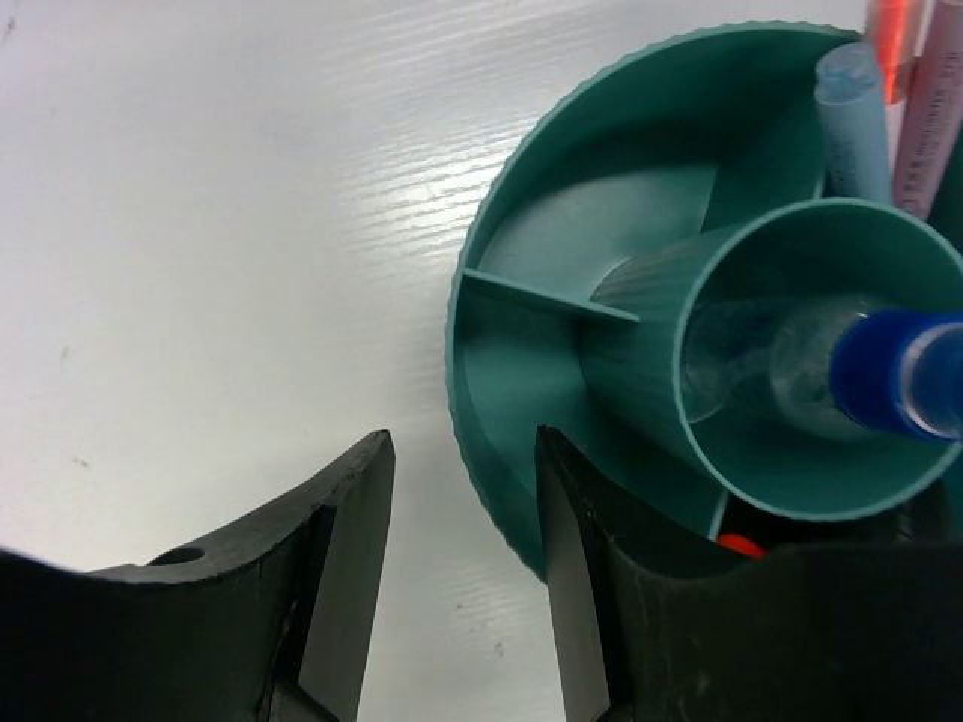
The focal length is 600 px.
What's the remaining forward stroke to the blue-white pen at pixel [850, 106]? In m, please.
0.034 m.
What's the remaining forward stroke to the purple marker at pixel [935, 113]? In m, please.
0.041 m.
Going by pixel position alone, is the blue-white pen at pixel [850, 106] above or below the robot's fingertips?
Above.
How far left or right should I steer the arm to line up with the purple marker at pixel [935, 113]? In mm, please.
Right: 102 mm.
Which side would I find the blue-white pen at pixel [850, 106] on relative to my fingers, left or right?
Right.
